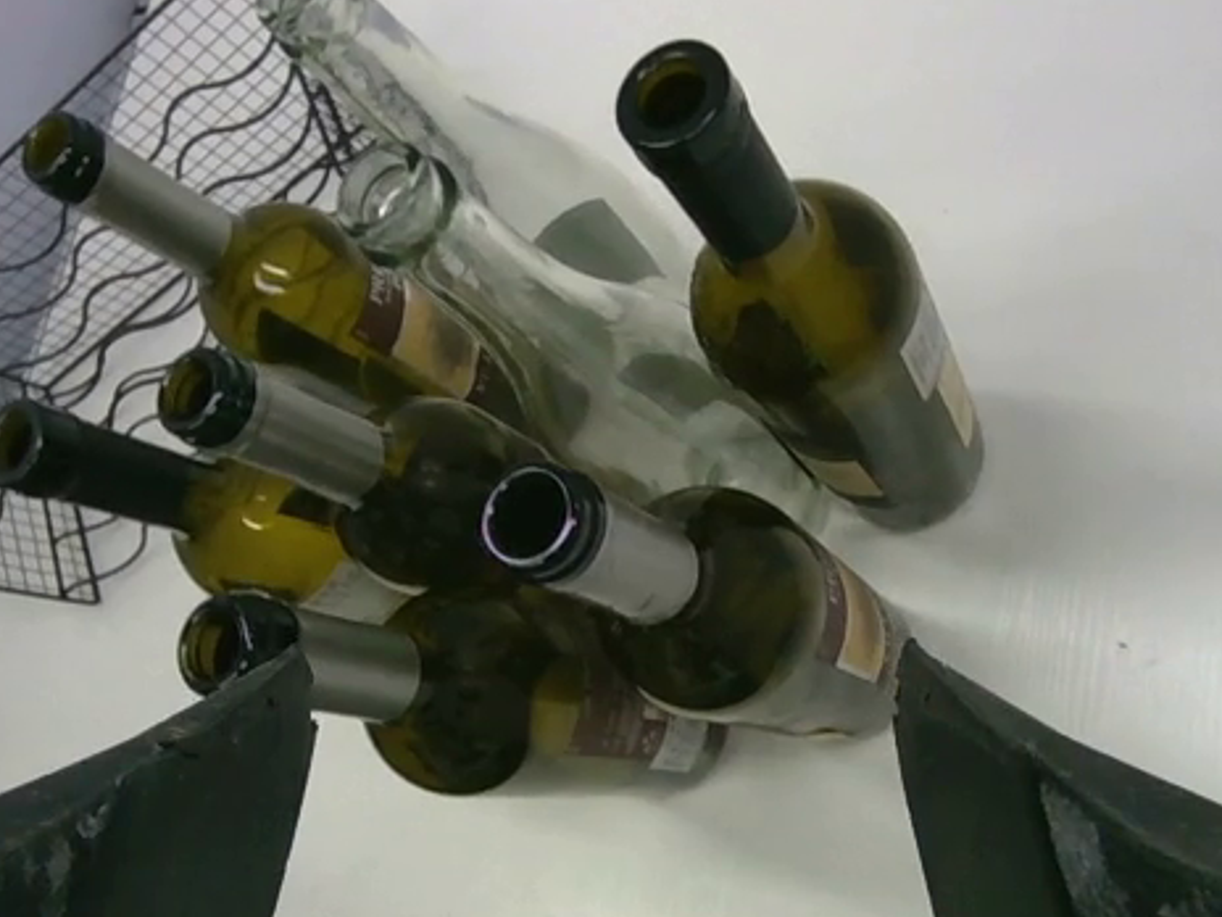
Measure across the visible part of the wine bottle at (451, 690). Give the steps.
Real size ≈ 6.4 cm
Endpoints: (451, 596), (451, 791)
Size in the image = 791 - 596 = 195 px
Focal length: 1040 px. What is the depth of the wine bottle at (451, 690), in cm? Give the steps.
Distance = focal length · real size / size in the image = 1040 · 6.4 / 195 = 34.1 cm
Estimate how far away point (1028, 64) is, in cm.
51.6
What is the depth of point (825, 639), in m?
0.322
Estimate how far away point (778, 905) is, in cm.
47.6
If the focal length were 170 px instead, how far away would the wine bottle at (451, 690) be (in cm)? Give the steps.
Distance = focal length · real size / size in the image = 170 · 6.4 / 195 = 5.6 cm
